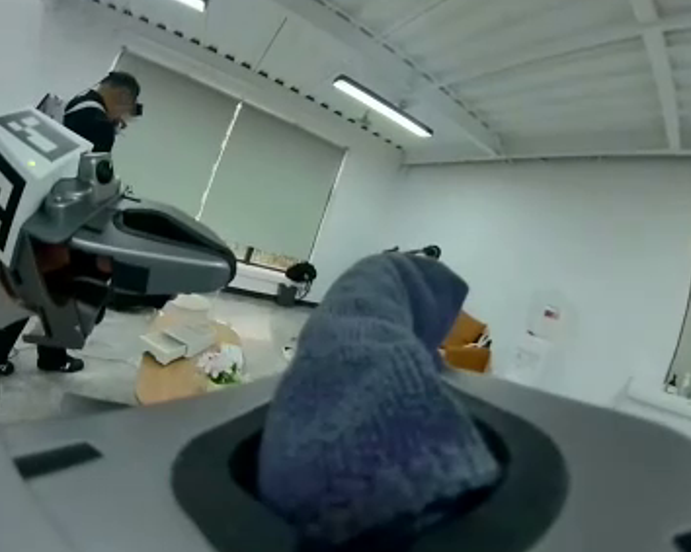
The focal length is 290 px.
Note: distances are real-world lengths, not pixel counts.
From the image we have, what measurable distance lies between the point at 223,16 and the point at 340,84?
1.43 metres

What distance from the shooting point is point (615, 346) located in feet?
6.15

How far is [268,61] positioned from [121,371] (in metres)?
3.29

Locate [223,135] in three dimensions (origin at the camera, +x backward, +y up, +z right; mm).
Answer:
(-3472, 1787, -1652)

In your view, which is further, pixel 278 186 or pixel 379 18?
pixel 278 186

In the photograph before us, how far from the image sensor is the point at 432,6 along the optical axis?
1354mm

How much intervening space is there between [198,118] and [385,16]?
278.7 centimetres

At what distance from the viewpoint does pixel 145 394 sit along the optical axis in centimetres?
98.1

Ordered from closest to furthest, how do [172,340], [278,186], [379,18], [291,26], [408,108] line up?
[172,340] → [379,18] → [291,26] → [408,108] → [278,186]

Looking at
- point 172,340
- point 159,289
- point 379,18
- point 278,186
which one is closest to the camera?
point 159,289

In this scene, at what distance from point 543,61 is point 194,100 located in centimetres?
389.1

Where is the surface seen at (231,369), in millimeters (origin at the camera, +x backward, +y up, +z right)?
(-1148, -377, -449)

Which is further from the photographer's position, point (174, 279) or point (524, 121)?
point (524, 121)

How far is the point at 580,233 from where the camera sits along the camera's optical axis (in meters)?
2.24

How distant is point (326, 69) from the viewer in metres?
2.63

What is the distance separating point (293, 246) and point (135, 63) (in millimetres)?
3304

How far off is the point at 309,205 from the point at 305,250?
2.218ft

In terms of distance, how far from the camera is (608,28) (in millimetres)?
909

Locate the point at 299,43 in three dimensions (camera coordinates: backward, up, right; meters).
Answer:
(-2.272, 2.188, -0.495)

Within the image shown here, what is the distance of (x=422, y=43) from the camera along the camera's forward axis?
1.76 m

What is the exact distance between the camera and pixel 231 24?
216.5 centimetres

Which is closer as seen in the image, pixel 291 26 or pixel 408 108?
pixel 291 26

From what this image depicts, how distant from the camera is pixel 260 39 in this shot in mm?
2362
